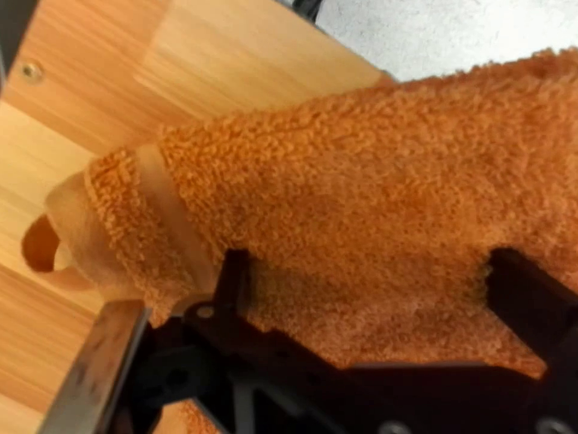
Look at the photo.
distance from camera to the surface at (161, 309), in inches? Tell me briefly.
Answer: The surface at (161, 309) appears at a camera distance of 6.3in.
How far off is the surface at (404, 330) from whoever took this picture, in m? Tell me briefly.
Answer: The surface at (404, 330) appears at a camera distance of 0.163m.
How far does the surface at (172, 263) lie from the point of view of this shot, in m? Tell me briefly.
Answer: In camera coordinates, the surface at (172, 263) has a depth of 0.154m.
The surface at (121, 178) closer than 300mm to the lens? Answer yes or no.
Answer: yes
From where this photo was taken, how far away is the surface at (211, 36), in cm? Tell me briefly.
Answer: Seen from the camera, the surface at (211, 36) lies at a depth of 14.7cm.
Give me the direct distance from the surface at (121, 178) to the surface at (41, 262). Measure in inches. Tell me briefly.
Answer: The segment joining the surface at (121, 178) and the surface at (41, 262) has a length of 2.3in.
